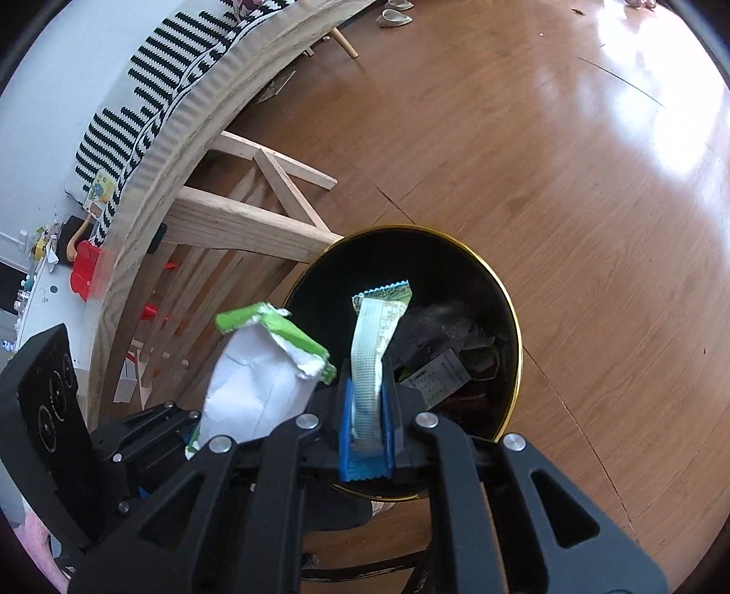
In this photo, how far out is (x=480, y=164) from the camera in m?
0.56

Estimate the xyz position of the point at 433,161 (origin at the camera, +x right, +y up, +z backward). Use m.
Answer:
(0.165, 0.339, -0.618)

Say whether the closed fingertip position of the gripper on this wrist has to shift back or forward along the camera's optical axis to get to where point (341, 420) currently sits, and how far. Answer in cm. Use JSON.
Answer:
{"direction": "back", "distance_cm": 4.3}

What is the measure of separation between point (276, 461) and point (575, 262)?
1.813 ft

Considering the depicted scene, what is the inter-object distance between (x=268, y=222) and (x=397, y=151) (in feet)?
1.80

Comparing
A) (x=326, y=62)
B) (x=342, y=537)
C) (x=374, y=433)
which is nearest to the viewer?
(x=374, y=433)

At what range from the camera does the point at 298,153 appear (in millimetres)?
903

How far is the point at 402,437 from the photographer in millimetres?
77

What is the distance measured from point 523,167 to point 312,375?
0.63m

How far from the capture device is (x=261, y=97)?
1.34 m

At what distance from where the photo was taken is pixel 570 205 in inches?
17.02

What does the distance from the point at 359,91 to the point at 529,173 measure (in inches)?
29.01

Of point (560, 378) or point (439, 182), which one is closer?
point (560, 378)

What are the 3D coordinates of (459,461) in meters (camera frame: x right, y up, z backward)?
(0.024, -0.042, -0.061)

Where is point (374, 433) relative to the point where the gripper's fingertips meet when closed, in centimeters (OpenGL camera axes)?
(0.2, -1.4, 3.3)

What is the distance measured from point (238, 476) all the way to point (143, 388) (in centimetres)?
88.5

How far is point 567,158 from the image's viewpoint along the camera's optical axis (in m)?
0.45

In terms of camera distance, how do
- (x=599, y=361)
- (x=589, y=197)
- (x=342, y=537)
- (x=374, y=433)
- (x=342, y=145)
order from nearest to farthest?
(x=374, y=433) < (x=599, y=361) < (x=589, y=197) < (x=342, y=537) < (x=342, y=145)

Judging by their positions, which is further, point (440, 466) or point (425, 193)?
point (425, 193)

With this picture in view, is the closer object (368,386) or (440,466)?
(440,466)

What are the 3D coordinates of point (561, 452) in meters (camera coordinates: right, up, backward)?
(0.349, -0.273, -0.355)

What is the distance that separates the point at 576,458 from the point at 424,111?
92.4cm

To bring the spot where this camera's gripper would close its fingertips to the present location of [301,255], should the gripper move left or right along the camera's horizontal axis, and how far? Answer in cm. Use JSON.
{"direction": "left", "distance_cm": 8.2}

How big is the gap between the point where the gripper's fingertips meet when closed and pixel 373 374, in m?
0.02

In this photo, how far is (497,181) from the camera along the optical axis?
1.725 feet

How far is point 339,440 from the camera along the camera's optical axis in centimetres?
7.7

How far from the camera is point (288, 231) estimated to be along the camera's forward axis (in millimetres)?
296
